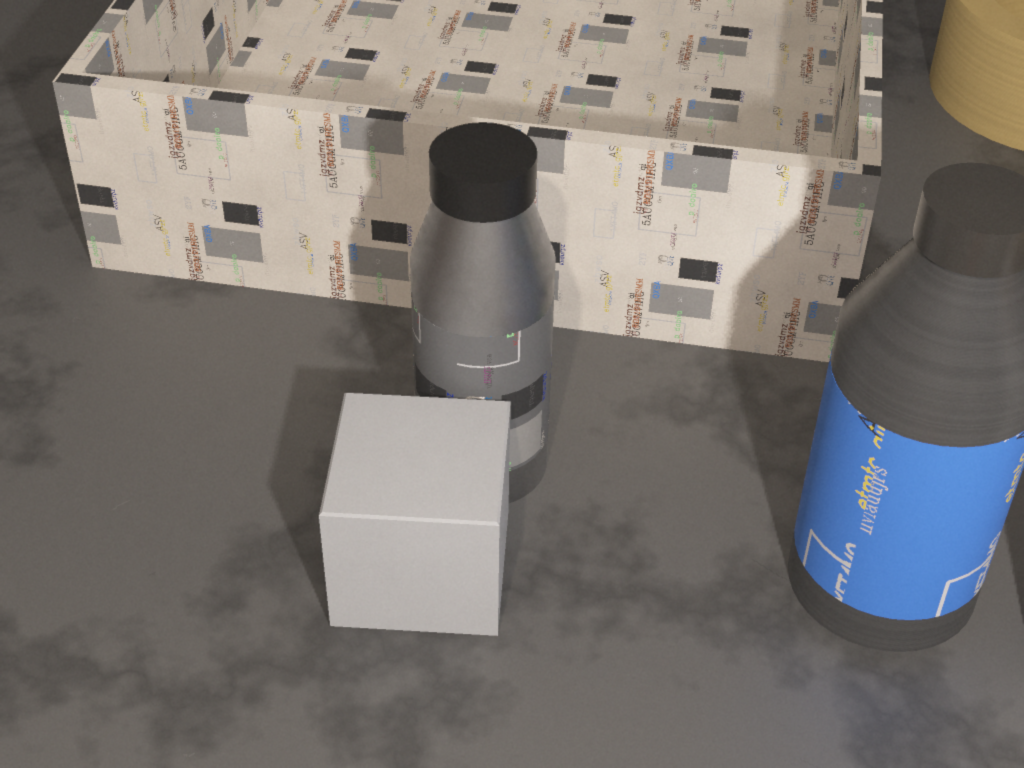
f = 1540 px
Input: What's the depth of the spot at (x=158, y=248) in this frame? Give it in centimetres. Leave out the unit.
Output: 56.4
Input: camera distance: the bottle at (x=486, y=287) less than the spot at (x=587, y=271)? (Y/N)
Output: Y
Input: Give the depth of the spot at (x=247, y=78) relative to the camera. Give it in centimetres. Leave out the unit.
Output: 67.0
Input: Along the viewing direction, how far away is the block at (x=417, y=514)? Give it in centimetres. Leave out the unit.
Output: 42.0
